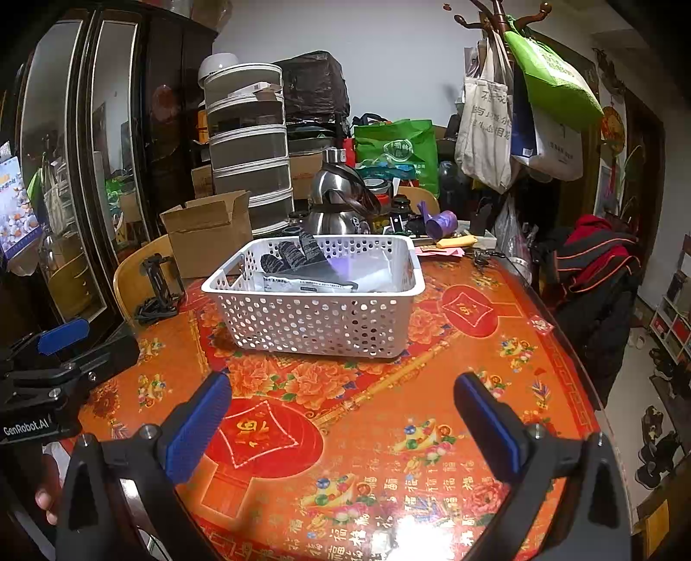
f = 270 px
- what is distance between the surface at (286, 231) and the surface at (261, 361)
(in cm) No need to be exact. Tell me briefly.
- Just about 42 cm.
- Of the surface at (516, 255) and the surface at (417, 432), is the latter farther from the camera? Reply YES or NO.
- NO
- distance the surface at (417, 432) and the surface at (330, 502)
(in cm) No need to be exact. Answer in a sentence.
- It's about 13 cm.
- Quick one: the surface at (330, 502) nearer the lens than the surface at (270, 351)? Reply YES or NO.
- YES
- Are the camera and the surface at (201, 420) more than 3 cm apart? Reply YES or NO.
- YES
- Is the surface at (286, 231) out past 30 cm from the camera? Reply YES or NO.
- YES
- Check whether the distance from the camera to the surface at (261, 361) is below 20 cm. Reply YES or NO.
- NO
